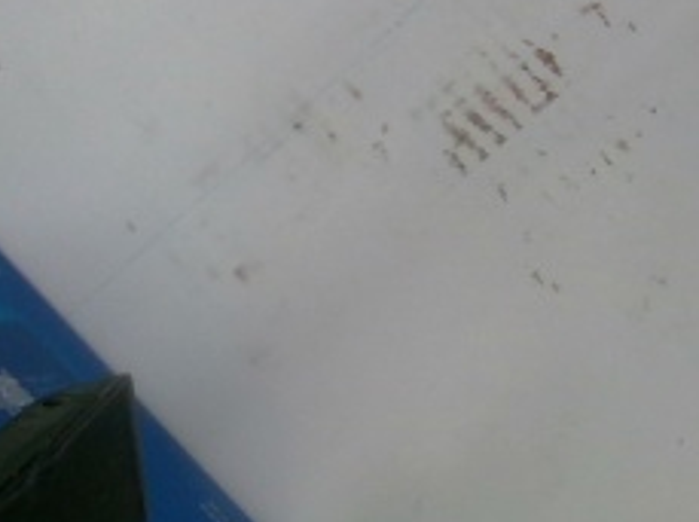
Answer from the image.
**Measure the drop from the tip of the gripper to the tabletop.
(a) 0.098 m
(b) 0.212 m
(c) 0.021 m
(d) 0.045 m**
b

